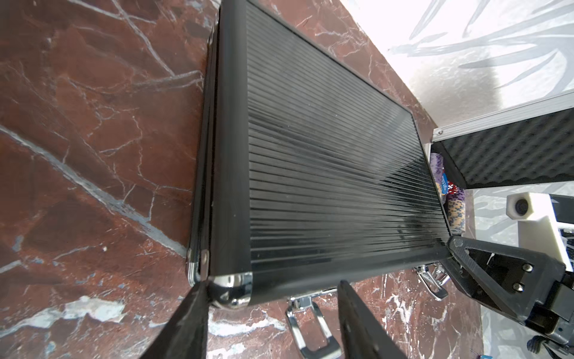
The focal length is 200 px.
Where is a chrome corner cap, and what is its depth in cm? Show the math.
Position in the image: (230, 287)
Opposite edges: (210, 294), (252, 289)
Size in pixels = √((252 − 210)² + (294 − 289)²) = 42 px
Actual size ≈ 1.8 cm
Distance from the camera = focal length × actual size / size in pixels = 200 × 1.8 / 42 = 8.6 cm
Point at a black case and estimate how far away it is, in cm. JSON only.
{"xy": [317, 207], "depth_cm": 13.4}
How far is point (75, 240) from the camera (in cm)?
13.1
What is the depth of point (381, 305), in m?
0.31
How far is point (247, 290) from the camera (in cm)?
8.9
